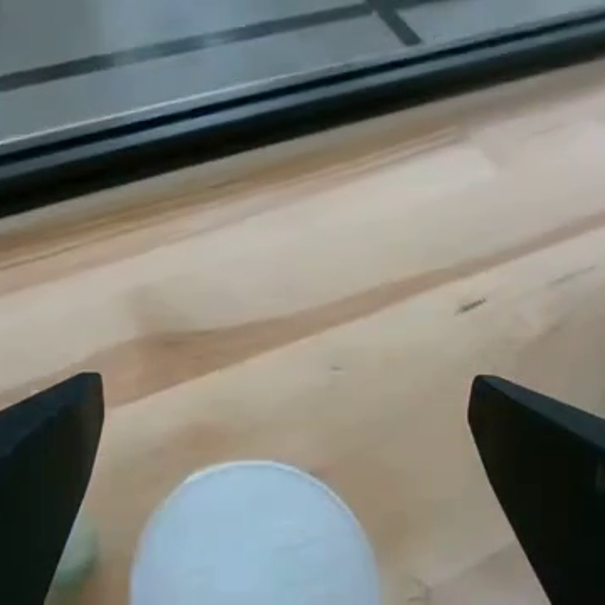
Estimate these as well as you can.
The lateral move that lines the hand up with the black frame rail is three centimetres left.
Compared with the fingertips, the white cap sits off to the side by one centimetre left.
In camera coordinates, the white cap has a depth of ten centimetres.
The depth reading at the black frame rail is twenty-five centimetres.
